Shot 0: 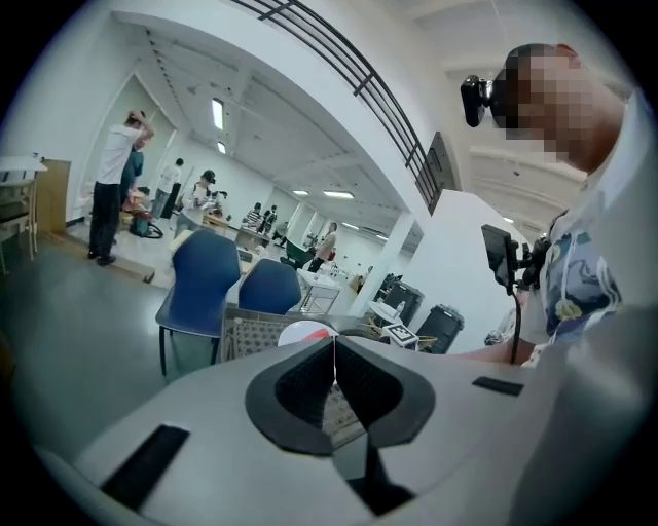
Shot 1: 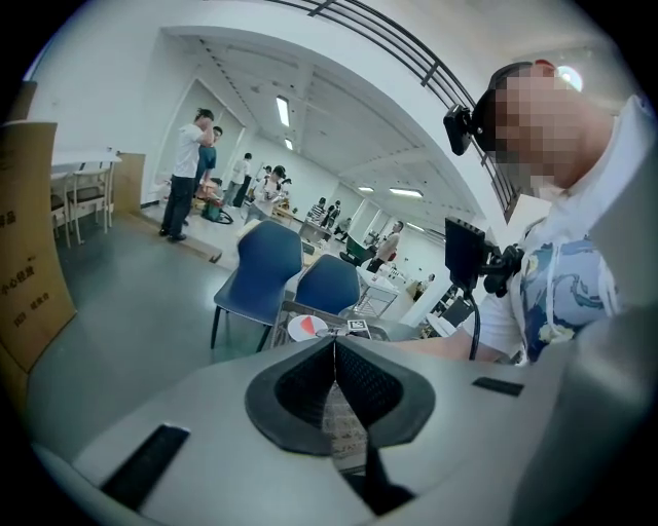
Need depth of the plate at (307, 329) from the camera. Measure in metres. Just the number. 0.58
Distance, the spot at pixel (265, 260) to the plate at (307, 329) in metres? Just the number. 0.64
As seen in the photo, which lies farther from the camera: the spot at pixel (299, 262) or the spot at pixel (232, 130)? spot at pixel (232, 130)
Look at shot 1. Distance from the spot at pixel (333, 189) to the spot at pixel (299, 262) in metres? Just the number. 5.08
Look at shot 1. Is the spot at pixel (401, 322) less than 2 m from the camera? No.
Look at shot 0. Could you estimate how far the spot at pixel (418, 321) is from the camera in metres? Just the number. 2.93
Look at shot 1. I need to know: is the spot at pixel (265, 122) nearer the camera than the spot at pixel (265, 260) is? No.
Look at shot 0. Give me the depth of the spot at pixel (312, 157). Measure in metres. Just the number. 3.09
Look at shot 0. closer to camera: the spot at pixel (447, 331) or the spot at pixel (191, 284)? spot at pixel (191, 284)
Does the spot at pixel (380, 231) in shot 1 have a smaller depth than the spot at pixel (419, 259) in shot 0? No.
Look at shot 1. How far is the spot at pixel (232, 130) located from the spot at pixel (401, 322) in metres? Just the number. 7.20
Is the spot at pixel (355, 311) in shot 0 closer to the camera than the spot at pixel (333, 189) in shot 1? Yes.
